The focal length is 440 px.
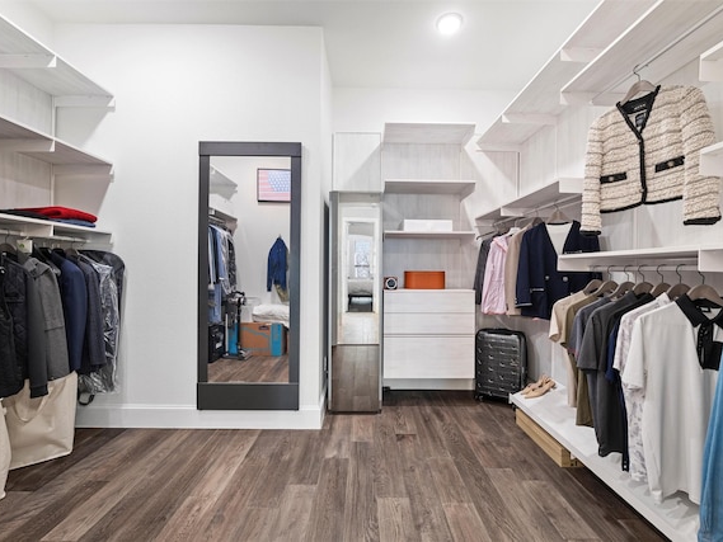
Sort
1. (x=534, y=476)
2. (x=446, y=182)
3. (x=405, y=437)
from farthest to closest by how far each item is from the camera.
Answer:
(x=446, y=182) → (x=405, y=437) → (x=534, y=476)

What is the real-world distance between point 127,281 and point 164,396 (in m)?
0.87

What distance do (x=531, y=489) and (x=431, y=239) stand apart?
2.40m

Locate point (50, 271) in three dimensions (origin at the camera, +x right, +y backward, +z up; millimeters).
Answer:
(-1761, -2532, 0)

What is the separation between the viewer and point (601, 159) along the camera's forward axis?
2.29 meters

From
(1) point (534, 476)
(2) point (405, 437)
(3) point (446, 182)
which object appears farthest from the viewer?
(3) point (446, 182)

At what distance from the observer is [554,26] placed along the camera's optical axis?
3109 mm

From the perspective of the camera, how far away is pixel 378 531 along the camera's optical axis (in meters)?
1.92

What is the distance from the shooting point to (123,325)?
320cm

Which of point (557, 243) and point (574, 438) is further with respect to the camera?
point (557, 243)

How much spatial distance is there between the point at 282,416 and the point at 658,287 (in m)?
2.45

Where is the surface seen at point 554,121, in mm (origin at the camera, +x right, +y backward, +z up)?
(1483, -3355, 1149)

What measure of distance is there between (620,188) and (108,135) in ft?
10.9

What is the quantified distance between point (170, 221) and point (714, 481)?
3.24 meters

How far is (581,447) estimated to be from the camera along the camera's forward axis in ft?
7.61

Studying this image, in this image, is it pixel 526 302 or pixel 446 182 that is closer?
pixel 526 302

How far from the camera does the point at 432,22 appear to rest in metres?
3.10

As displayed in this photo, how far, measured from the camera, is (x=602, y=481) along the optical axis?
7.59 ft

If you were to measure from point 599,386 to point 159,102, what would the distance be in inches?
130

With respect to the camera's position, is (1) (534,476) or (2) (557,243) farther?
(2) (557,243)

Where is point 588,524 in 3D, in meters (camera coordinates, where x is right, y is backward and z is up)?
(1.02, -1.95, -1.14)

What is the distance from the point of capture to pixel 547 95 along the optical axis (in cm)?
299

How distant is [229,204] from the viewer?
317cm
